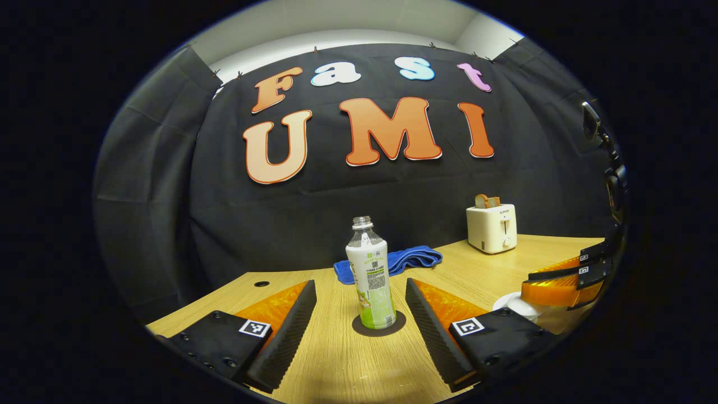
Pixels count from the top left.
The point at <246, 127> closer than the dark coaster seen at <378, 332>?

no

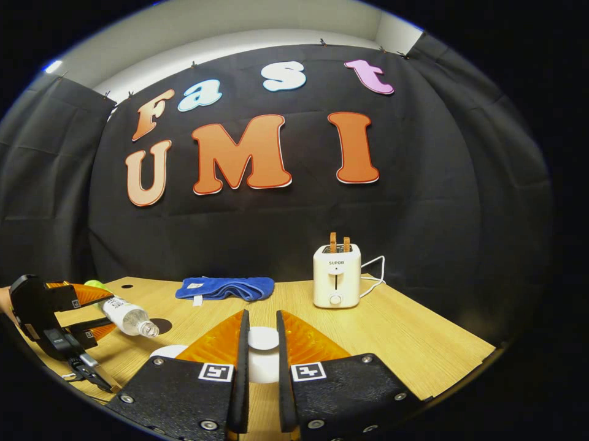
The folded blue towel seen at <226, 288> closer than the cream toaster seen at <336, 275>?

no

